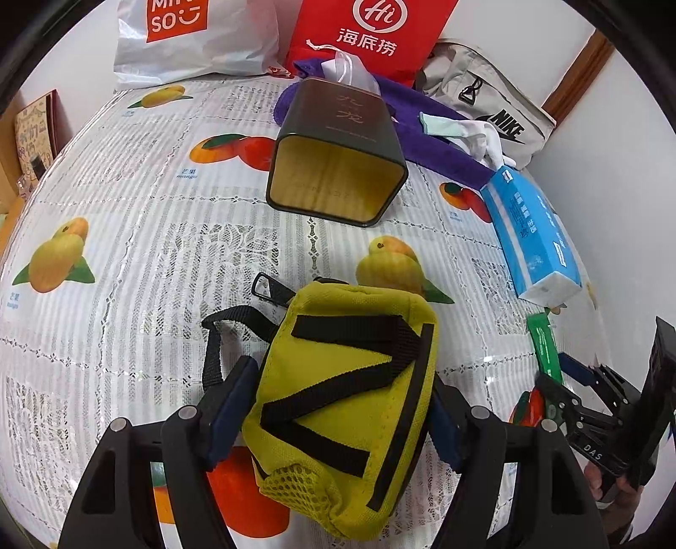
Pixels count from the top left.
* **the surface at (325,138) distance from viewpoint:** 0.122 m.
* **the surface at (456,290) distance from viewpoint:** 0.187 m.
* **the surface at (323,152) distance from viewpoint:** 0.129 m.
* **the surface at (347,468) distance from viewpoint:** 0.078 m.
* **the surface at (447,365) distance from viewpoint:** 0.155 m.
* **the surface at (468,159) distance from viewpoint:** 0.243 m.
